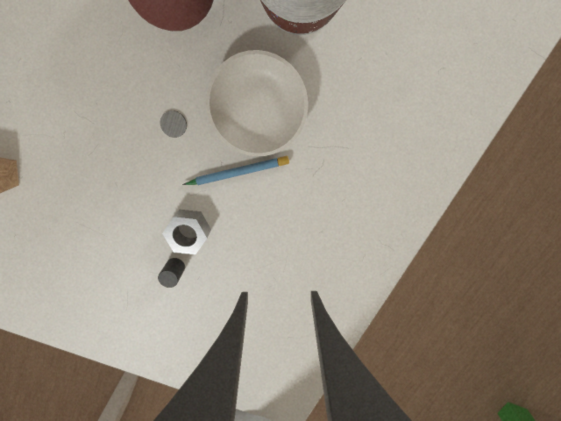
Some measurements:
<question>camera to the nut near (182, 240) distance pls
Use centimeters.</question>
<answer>36.4 centimetres.</answer>
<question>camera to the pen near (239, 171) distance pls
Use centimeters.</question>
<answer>33.6 centimetres.</answer>
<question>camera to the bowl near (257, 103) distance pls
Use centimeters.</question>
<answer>31.7 centimetres.</answer>
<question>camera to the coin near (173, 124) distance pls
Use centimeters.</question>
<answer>32.8 centimetres.</answer>
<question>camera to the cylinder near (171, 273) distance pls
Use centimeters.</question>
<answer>35.9 centimetres.</answer>
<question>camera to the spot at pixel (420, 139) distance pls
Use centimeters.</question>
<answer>32.8 centimetres.</answer>
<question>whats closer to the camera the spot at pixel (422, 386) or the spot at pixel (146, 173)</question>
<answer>The spot at pixel (146, 173).</answer>
